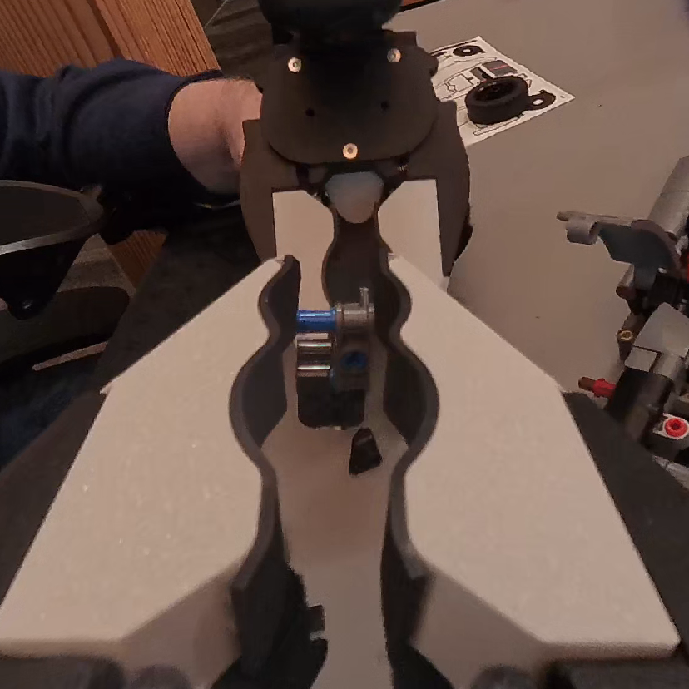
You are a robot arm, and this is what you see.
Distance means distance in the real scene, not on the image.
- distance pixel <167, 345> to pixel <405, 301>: 4.1cm
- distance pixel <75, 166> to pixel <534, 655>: 44.8cm
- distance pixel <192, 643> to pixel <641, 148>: 38.6cm
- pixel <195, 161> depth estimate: 40.0cm
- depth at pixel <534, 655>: 6.4cm
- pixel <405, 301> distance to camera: 11.7cm
